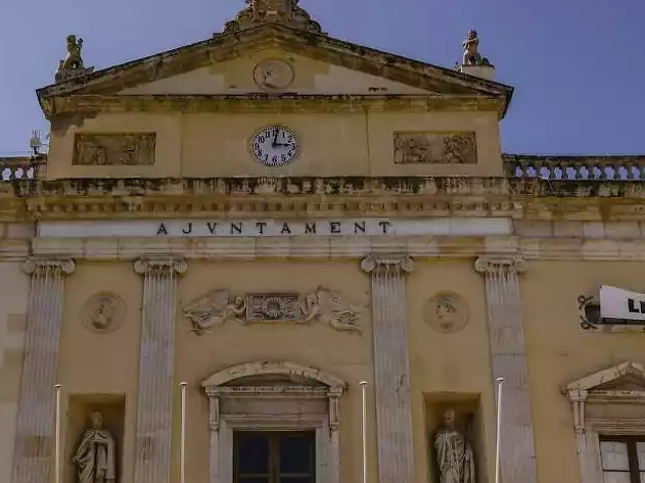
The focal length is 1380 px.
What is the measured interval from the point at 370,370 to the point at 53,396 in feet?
15.5

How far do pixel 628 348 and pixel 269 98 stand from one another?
6.89m

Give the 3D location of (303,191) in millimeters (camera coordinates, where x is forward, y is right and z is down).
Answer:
(21498, -304, -779)

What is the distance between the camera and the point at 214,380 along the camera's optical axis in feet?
66.3

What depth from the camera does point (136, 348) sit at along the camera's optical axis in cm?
2058

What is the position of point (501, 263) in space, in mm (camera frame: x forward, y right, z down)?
(21319, 2742, 347)

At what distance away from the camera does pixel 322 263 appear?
69.9ft

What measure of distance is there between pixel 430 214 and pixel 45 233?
6.04m

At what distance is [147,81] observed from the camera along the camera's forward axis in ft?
74.4

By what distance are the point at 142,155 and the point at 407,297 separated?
489 centimetres

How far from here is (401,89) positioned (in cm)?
2275

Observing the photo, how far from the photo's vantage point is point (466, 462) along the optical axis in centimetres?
2011

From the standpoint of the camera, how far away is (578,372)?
20.6 metres

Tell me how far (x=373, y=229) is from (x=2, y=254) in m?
5.81

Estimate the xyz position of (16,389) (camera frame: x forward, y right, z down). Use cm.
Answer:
(2030, -455, 220)

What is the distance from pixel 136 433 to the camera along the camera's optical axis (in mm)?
19938

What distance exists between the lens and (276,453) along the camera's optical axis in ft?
66.2

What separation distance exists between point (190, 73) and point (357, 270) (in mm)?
4485
